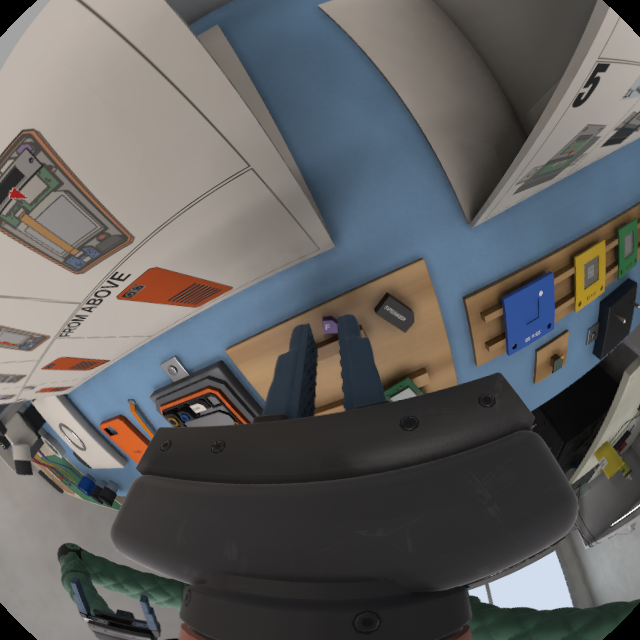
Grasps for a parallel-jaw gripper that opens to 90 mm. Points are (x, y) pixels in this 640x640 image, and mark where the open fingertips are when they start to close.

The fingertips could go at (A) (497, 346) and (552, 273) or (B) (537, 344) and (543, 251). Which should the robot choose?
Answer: B

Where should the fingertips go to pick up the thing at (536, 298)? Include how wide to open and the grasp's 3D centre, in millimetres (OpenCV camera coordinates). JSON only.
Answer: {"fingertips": [[523, 265], [527, 347]], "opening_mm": 81, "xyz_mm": [171, -8, 165]}

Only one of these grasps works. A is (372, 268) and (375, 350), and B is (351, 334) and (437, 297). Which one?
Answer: B

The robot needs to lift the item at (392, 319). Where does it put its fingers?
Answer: [[378, 331], [412, 289]]

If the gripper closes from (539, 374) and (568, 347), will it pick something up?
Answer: Yes

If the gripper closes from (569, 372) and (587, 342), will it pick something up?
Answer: No

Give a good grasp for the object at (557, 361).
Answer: [[542, 371], [565, 349]]

